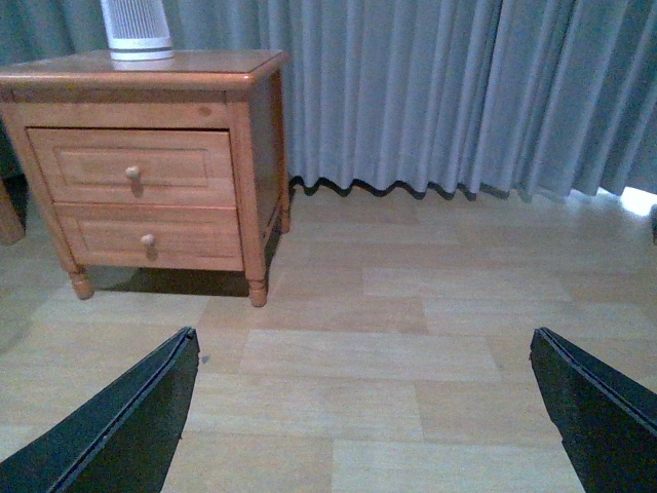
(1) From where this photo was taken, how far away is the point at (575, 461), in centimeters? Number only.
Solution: 9
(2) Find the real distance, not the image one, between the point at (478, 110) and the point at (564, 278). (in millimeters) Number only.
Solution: 549
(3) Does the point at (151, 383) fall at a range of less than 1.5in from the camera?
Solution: No.
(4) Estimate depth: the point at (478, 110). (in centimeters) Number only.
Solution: 122
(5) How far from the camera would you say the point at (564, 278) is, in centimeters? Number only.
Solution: 104
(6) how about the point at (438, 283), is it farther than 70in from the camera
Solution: No.
